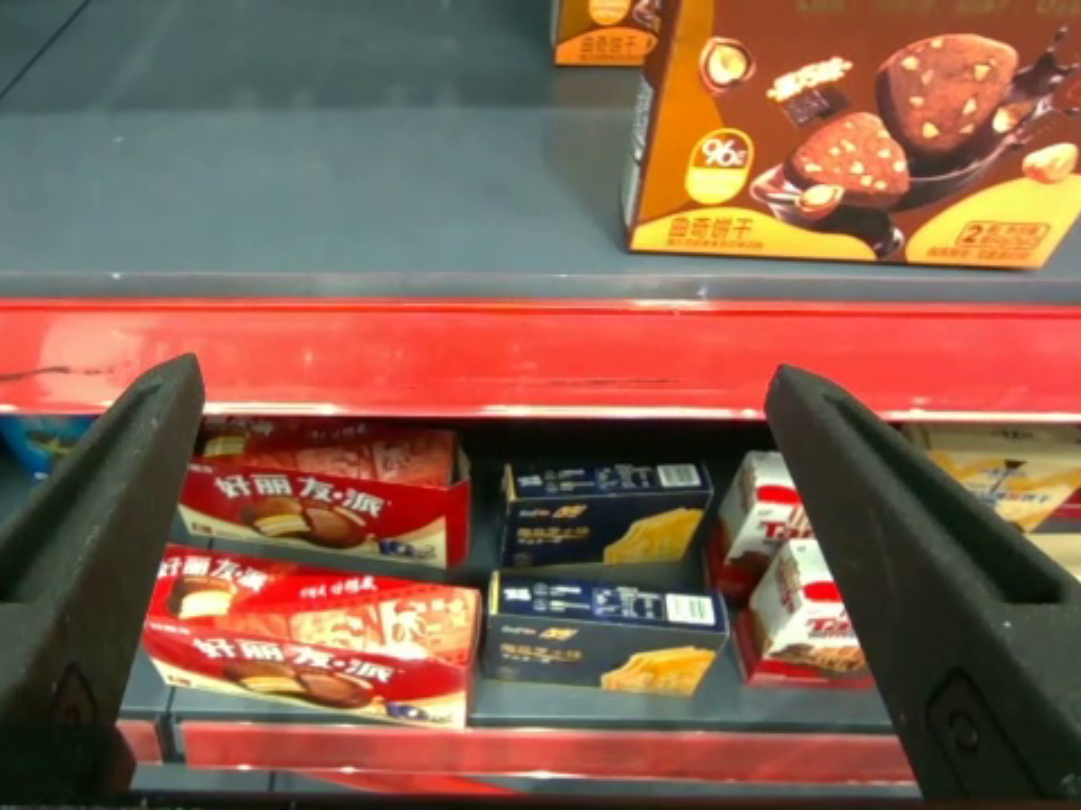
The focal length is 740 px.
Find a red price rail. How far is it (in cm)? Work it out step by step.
Location: (395, 349)
Endpoints: (507, 418), (508, 301)
Size in pixels = sqrt((508 - 507)^2 + (418 - 301)^2) = 117 px
True size: about 4.2 cm
Depth = focal length * true size / size in pixels = 740 * 4.2 / 117 = 26.6 cm
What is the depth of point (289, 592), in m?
0.513
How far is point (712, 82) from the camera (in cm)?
21.2
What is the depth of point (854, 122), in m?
0.217
